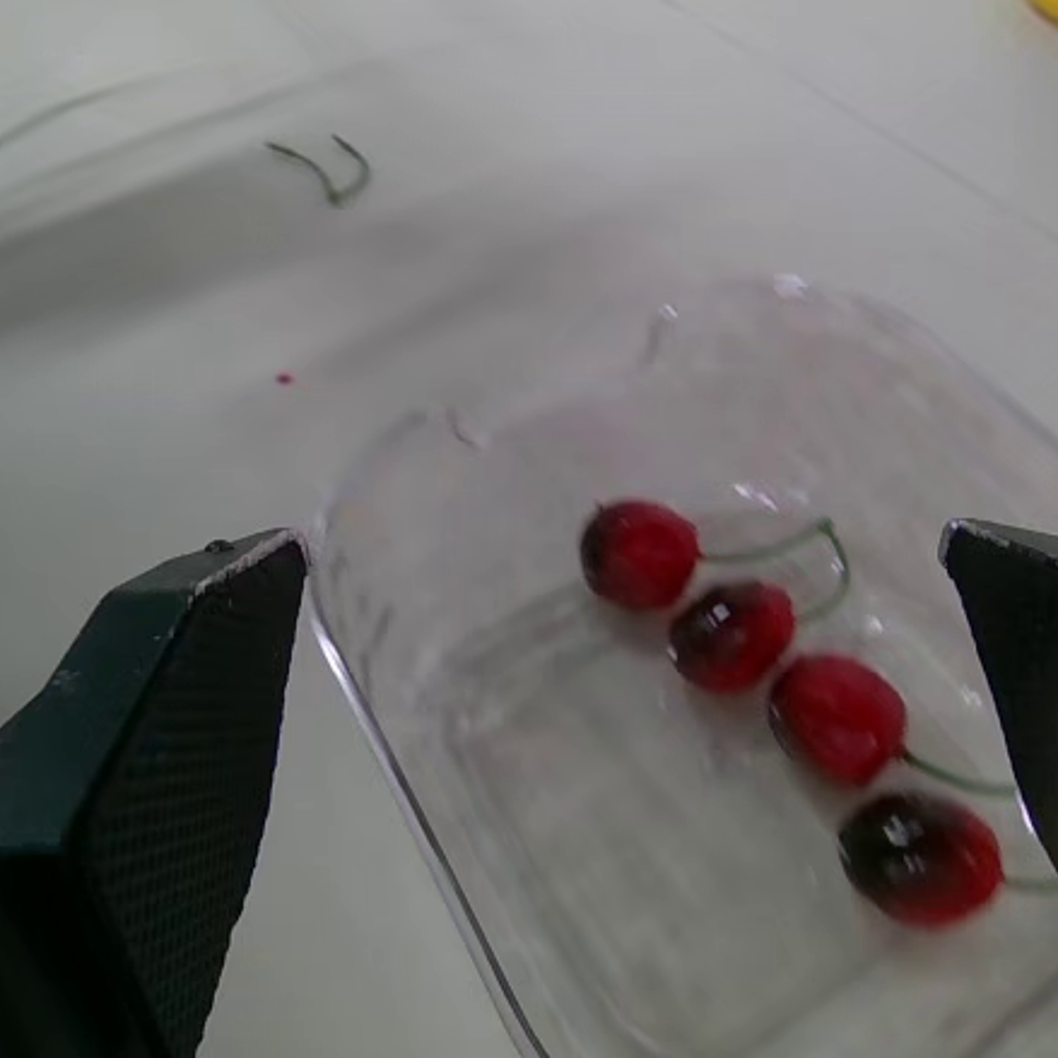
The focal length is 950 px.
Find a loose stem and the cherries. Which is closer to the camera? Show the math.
Loose stem: pixel (324, 165), depth: about 39.3 cm
Cherries: pixel (736, 635), depth: about 22.4 cm
Comparison: 22.4 < 39.3
Closer to the camera: cherries
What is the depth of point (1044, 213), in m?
0.359
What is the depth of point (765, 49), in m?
0.438
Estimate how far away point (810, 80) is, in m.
0.421
